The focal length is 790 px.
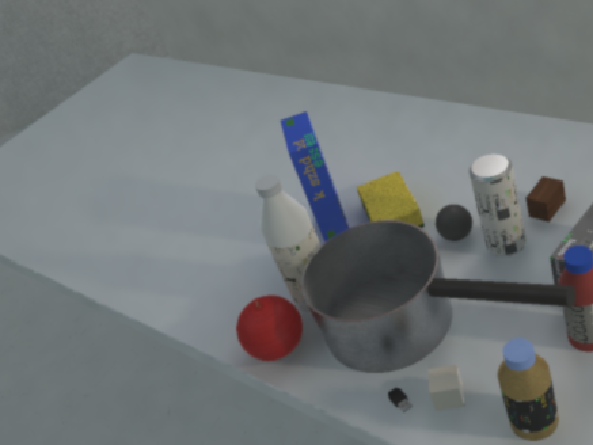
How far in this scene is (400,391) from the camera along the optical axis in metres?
0.901

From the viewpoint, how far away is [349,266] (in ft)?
3.411

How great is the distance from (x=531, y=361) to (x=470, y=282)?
0.133 m

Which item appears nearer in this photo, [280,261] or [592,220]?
[592,220]

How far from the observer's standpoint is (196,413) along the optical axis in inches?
73.46

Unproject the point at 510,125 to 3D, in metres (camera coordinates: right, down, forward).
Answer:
(0.339, -0.153, 1.229)

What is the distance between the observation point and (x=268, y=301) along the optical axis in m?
0.988

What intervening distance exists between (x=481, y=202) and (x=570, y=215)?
153mm

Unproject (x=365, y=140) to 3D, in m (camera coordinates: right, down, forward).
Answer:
(0.116, -0.138, 1.328)

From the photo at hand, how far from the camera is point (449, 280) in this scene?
2.882 feet

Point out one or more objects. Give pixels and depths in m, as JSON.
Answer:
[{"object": "block", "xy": [546, 198], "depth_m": 1.023}, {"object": "bottle", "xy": [527, 391], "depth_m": 0.756}, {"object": "pot", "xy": [386, 281], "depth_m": 1.050}, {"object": "ball", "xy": [453, 223], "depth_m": 1.036}]

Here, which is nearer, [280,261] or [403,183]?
[280,261]

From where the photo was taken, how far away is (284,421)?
5.777 feet

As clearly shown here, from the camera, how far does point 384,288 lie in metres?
1.041

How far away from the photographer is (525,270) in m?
0.986

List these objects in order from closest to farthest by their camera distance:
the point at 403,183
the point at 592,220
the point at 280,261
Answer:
1. the point at 592,220
2. the point at 280,261
3. the point at 403,183

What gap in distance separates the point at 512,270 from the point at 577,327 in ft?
0.532

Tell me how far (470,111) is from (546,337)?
0.507 metres
